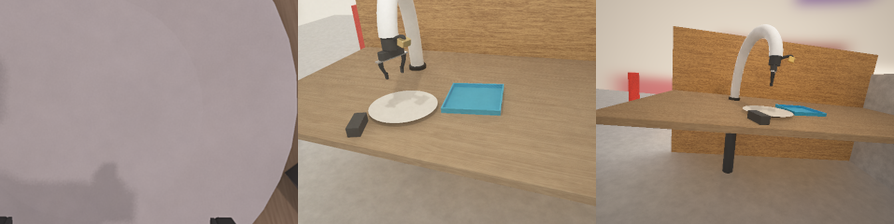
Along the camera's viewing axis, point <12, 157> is 27.6 centimeters out.
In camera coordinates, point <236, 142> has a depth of 27.9 centimeters.
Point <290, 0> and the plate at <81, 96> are 14.7 centimeters apart.
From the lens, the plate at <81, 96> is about 26.9 centimeters away.
